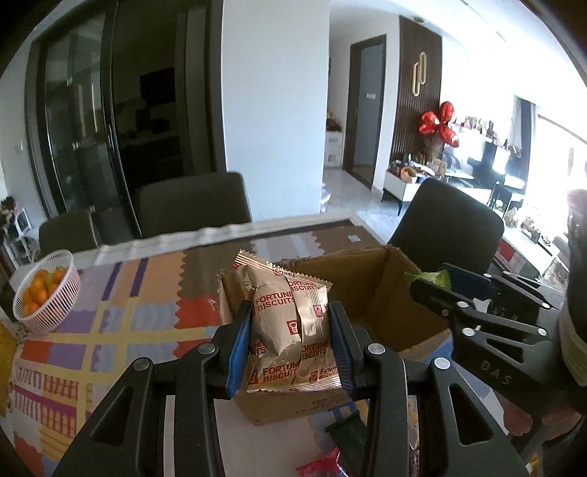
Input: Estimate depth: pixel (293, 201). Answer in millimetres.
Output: 1457 millimetres.
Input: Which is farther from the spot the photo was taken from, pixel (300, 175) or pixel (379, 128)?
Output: Pixel (379, 128).
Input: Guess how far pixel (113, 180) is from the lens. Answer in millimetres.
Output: 1131 millimetres.
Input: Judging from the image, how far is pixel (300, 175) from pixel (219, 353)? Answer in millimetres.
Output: 1386 millimetres.
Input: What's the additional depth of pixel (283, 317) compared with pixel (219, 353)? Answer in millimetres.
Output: 26 millimetres.
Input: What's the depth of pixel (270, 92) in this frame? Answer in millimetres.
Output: 1009 millimetres.
